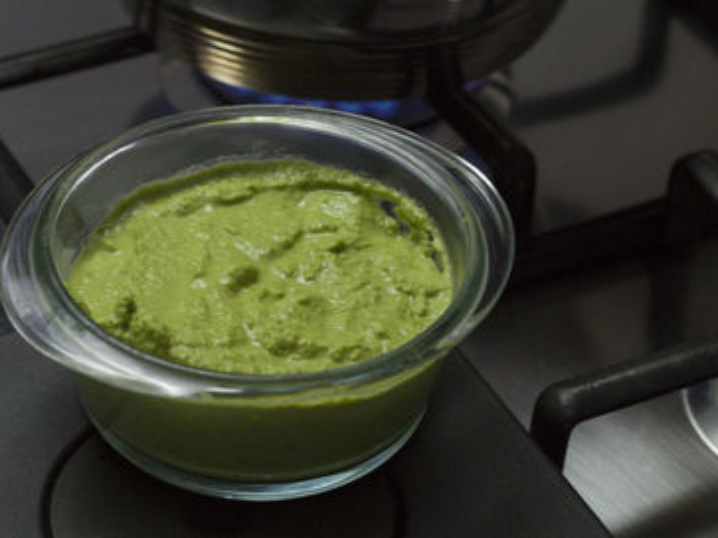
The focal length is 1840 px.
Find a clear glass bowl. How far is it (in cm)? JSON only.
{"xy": [250, 406], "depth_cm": 58.8}
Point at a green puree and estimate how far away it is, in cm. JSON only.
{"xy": [266, 268], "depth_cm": 63.8}
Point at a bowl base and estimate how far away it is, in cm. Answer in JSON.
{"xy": [254, 487], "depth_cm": 62.5}
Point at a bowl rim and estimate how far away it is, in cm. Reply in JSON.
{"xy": [190, 378], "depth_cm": 58.1}
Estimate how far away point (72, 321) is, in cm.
60.2
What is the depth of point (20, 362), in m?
0.669
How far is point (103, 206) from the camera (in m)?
0.662
